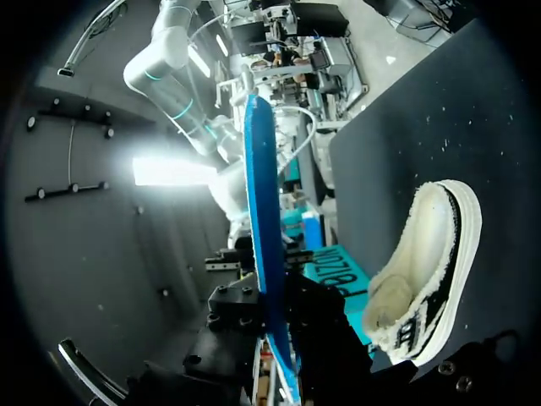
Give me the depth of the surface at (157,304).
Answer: 215 cm
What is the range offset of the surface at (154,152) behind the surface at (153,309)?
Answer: 45 cm
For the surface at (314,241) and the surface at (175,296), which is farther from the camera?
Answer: the surface at (175,296)
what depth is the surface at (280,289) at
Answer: 9 cm
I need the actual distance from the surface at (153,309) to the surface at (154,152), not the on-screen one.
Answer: 262 cm
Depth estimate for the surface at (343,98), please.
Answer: 175 cm
